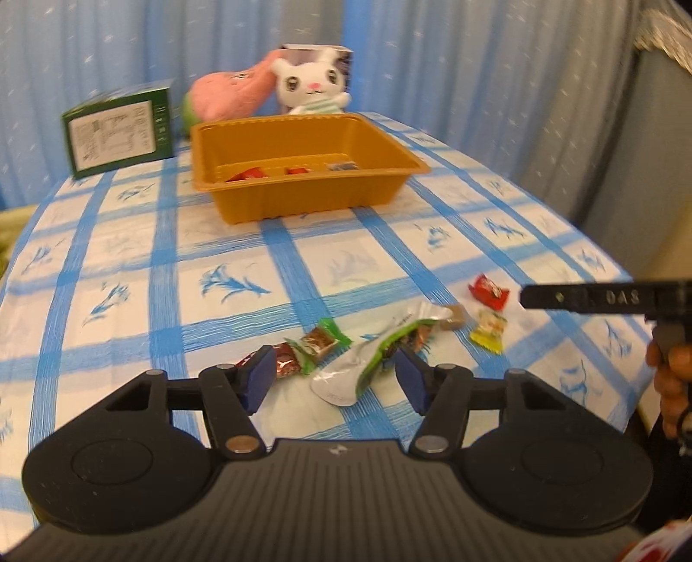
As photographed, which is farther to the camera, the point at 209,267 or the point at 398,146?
the point at 398,146

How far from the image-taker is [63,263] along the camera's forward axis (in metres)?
0.266

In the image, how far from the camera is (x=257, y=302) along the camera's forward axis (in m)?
0.266

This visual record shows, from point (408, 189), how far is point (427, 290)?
0.214 metres

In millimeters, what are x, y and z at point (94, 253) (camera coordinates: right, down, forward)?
(-271, -22, 285)

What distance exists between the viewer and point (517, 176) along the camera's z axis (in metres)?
1.113

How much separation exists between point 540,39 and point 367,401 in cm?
122.4

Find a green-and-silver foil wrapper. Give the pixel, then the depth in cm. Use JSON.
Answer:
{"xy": [368, 368], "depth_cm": 19.2}

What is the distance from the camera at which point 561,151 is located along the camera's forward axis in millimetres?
1010

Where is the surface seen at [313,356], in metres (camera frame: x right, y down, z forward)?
(-0.017, 0.056, 0.215)

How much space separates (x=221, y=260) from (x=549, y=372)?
32.1 cm

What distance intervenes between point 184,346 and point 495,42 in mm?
1112

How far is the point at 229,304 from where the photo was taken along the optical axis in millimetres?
260

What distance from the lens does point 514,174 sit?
3.592 feet

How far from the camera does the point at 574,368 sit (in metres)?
0.229

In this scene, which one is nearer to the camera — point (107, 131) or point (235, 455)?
point (235, 455)

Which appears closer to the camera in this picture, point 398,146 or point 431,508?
point 431,508

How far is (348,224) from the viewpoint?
1.217 feet
